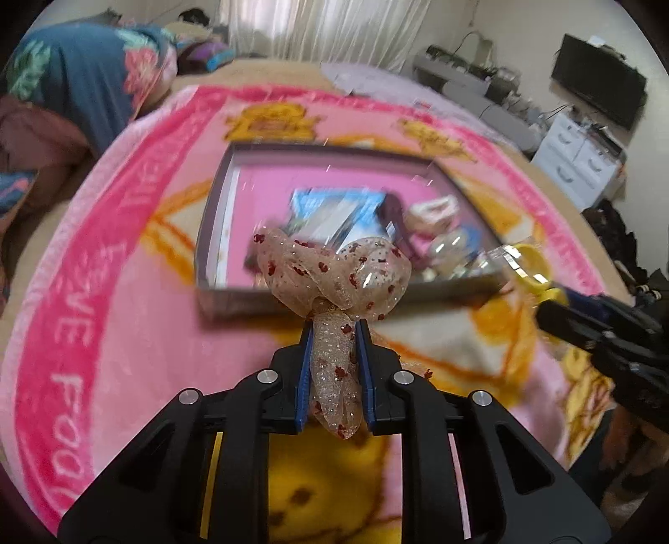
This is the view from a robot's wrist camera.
Find which of pixel 392,204 and pixel 368,160 lies farther from the camera. Use a full sentence. -> In terms of distance to the camera, between pixel 392,204 and pixel 368,160 the larger belongs to pixel 368,160.
What's the camera's distance to pixel 397,91, in meters? Use a full sentence. -> The estimated depth of pixel 397,91 from the camera is 0.846 m.
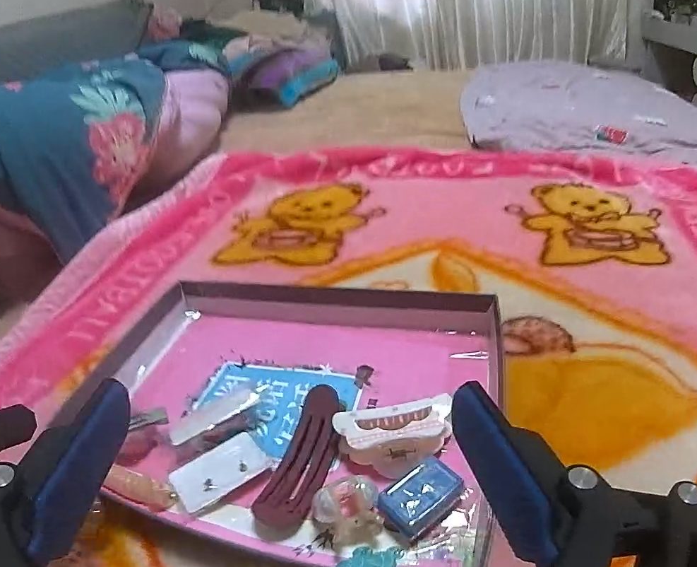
Find which of pixel 333,337 and pixel 539,33 lies farther from the camera. Use a full sentence. -> In terms of distance to the camera, between pixel 333,337 and pixel 539,33 the larger belongs to pixel 539,33.
What's the camera's distance to pixel 444,76, in meters? Use a full sentence. -> The estimated depth of pixel 444,76 from the camera is 1.362 m.
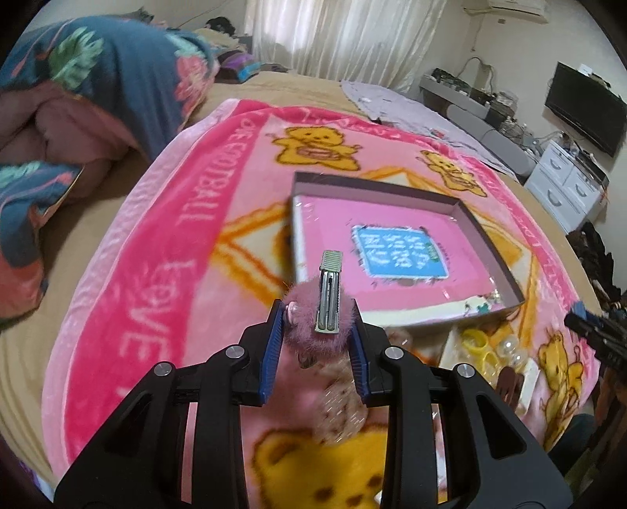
Find which of pixel 319,324 and pixel 142,138 lies farther from the camera. Use a full sentence. -> In terms of distance to the camera, between pixel 319,324 and pixel 142,138 the larger belongs to pixel 142,138.
What's the camera's distance to pixel 323,198, in meters? Use a full sentence. -> The estimated depth of pixel 323,198 from the camera is 0.347 m.
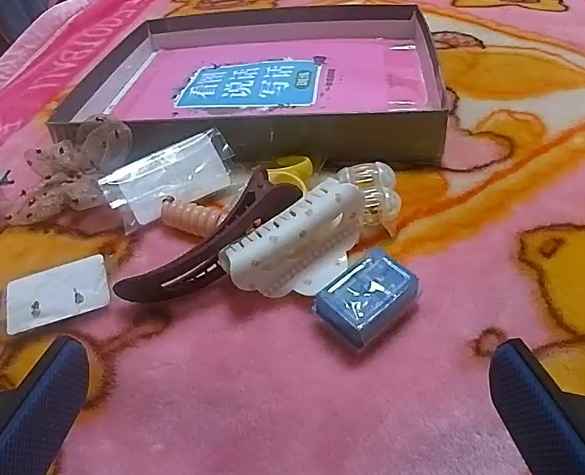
Find which of pixel 194,254 and pixel 296,25 lies farther from the camera. Use a full sentence. -> In terms of distance to the camera, between pixel 194,254 and pixel 296,25 the larger belongs to pixel 296,25.
What's the camera's distance to pixel 127,387, in meters? Use a full sentence. -> The estimated depth of pixel 127,387 from the camera is 0.226 m.
